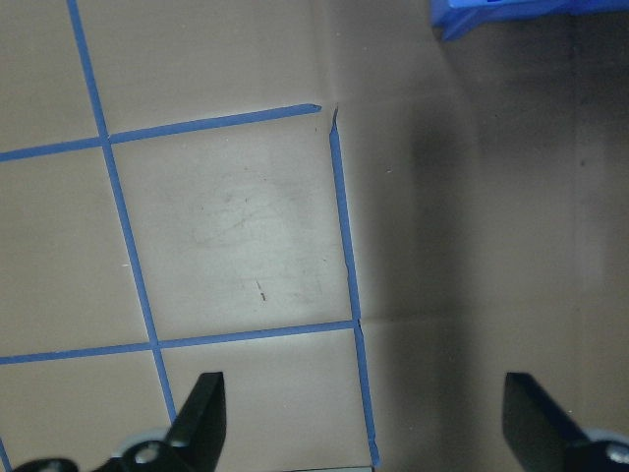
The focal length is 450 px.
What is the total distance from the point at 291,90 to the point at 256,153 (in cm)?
7.3

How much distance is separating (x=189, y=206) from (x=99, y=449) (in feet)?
1.142

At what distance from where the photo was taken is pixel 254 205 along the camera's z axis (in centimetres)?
49.0

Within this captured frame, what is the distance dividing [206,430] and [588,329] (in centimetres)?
50.1

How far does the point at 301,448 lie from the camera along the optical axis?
0.560m

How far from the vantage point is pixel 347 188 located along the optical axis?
1.570ft

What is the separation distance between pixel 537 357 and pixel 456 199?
0.205 metres

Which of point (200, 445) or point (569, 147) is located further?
point (569, 147)

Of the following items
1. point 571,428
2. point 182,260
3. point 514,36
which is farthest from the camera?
point 182,260

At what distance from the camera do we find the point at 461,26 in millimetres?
376

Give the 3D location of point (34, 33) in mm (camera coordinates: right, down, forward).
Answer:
(-289, -207, 461)

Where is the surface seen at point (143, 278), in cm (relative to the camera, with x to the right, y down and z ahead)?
(-19.9, 4.8, 52.0)

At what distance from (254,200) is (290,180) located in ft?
0.148

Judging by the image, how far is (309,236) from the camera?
494mm

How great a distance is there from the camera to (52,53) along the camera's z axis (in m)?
0.465

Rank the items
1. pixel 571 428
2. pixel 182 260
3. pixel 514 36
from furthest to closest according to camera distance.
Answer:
pixel 182 260 > pixel 514 36 > pixel 571 428

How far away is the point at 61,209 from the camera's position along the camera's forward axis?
0.506 meters

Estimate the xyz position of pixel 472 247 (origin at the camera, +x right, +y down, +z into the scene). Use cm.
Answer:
(16.4, 1.2, 48.5)

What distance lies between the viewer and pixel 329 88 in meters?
0.456

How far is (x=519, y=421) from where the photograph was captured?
0.420 ft

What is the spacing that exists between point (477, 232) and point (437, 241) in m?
0.042

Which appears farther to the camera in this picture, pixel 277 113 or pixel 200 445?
pixel 277 113
